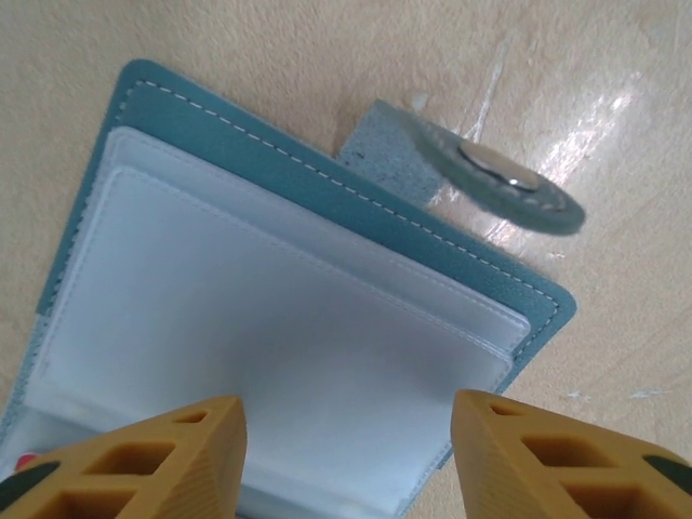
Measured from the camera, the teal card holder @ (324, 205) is 8.7 centimetres away.
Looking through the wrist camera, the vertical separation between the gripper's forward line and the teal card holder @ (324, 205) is 4.3 centimetres up.
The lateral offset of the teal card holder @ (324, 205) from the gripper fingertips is 0.4 centimetres left.
